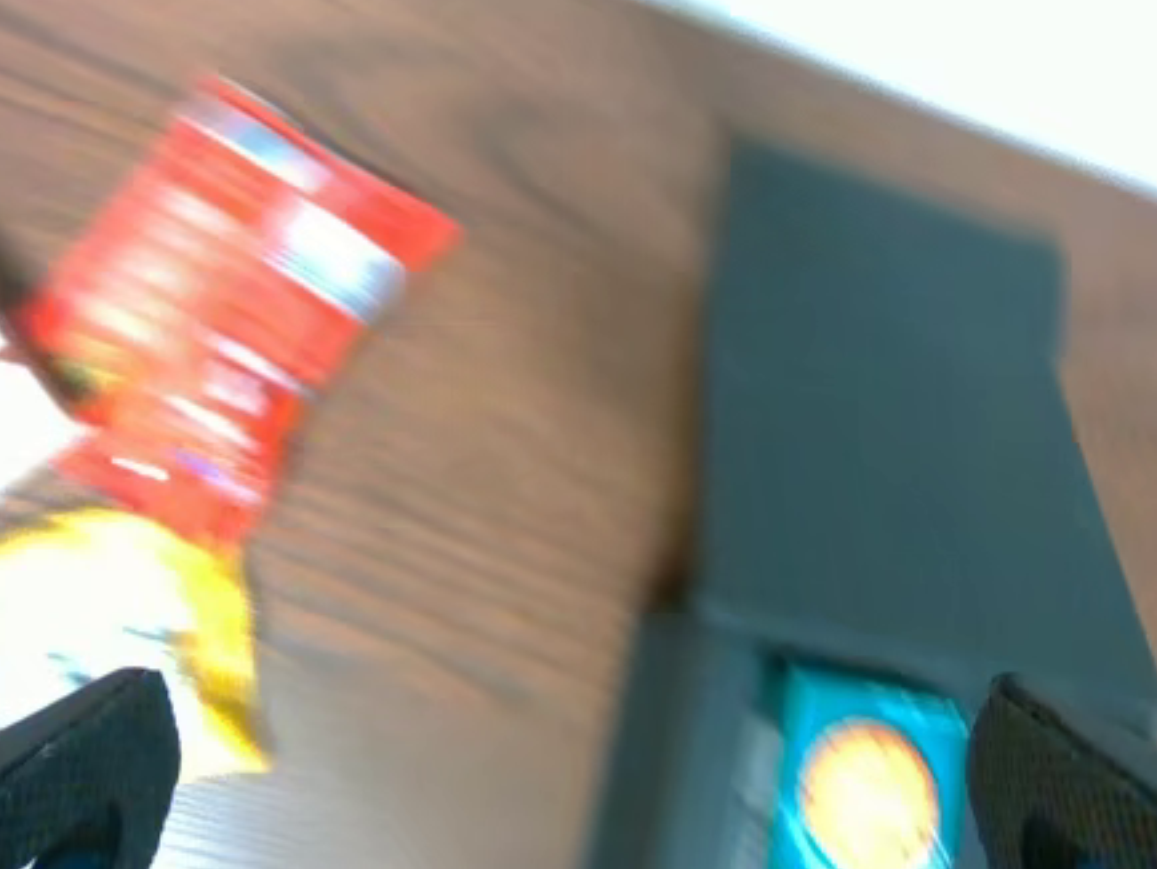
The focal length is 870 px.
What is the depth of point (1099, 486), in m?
0.448
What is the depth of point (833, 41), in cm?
46.3
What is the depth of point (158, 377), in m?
0.332
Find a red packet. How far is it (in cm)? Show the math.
Position in the image: (249, 251)
Edge pixels: (93, 481), (327, 150)
Span in the image = √((327 − 93)² + (481 − 150)²) = 405 px
Real span ≈ 16.1 cm
Distance from the camera = focal length × real span / span in the image = 870 × 16.1 / 405 = 34.6 cm
